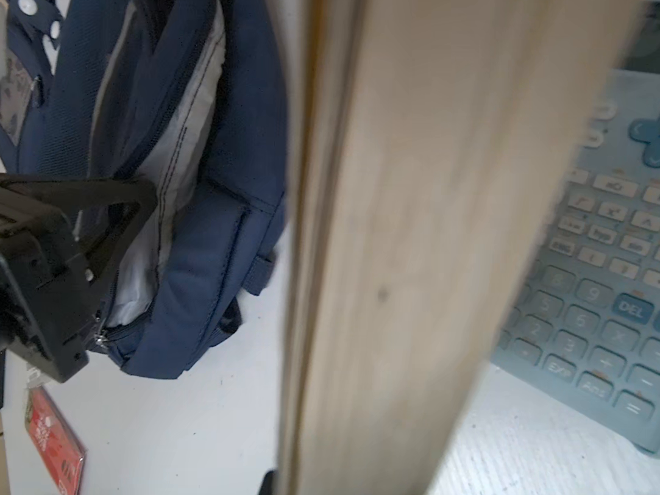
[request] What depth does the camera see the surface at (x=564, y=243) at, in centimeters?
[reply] about 17.0 cm
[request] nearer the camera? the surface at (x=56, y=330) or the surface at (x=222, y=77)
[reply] the surface at (x=56, y=330)
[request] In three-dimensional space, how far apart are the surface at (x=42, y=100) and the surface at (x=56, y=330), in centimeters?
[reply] about 28.6 cm
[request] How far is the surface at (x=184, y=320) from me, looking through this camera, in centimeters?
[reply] about 26.4 cm
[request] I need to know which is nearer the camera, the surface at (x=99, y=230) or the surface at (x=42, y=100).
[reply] the surface at (x=99, y=230)
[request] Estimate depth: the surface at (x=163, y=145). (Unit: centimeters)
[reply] about 25.2 cm
